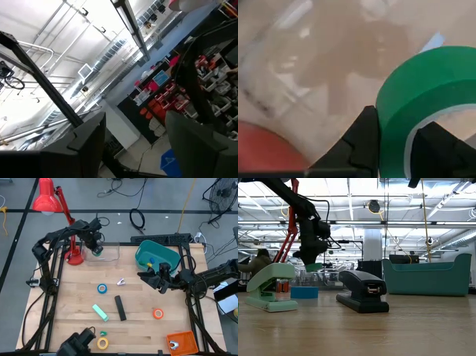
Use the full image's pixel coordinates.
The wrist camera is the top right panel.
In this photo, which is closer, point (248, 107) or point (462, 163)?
point (462, 163)

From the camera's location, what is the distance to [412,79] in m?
0.085

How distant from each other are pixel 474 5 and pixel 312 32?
4.57 inches

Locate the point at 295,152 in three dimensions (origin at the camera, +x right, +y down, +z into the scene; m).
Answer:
(-0.047, 0.048, 0.200)

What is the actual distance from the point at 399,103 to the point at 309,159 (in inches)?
5.70

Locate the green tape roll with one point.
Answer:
[458,112]

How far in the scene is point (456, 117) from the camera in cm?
20.4

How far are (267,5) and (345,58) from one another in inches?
2.45

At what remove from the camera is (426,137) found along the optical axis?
7.7 cm

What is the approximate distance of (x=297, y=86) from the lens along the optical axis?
0.612 ft

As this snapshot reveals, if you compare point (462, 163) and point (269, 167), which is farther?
point (269, 167)

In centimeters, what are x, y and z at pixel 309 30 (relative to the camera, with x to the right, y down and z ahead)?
(-3.2, -4.0, 17.3)

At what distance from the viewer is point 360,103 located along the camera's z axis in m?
0.195

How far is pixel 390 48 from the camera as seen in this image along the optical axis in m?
0.182

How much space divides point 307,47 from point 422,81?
11.4 cm

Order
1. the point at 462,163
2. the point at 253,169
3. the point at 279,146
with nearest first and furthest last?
the point at 462,163 < the point at 253,169 < the point at 279,146

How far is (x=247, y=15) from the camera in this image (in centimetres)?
16.6

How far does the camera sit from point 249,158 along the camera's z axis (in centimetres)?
17.3
